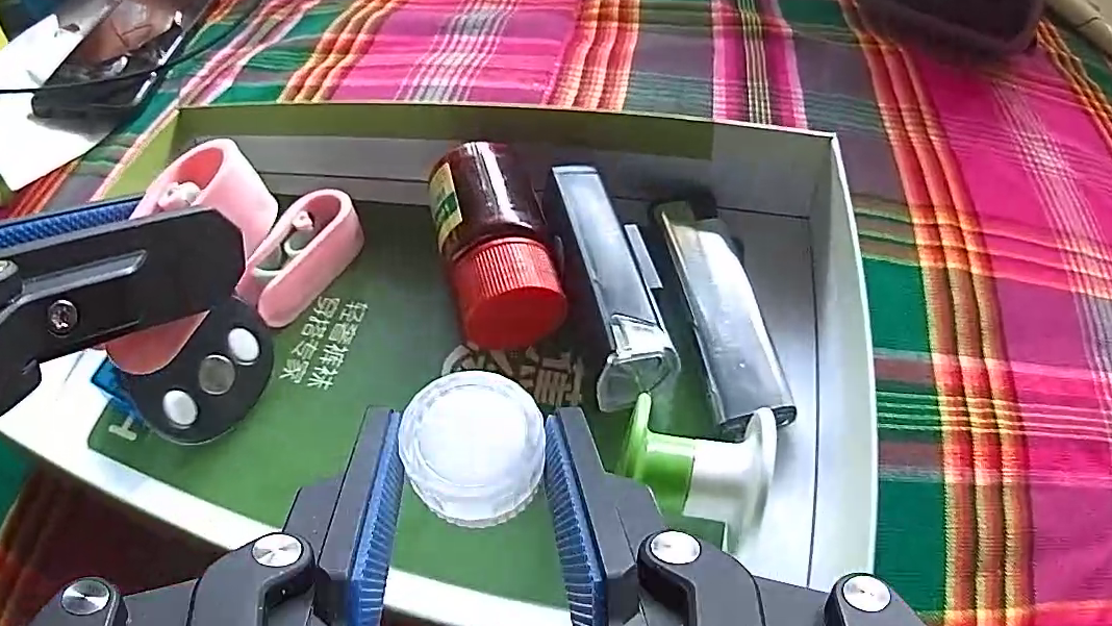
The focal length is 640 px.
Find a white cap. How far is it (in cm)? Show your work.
Location: (473, 440)
Endpoints: (471, 371), (471, 526)
Size in the image = 526 - 371 = 155 px
Actual size: about 3.0 cm
Distance from the camera = focal length * actual size / size in the image = 640 * 3.0 / 155 = 12.4 cm
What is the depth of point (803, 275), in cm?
17.4
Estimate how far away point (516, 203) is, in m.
0.17
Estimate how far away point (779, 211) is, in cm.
18.7
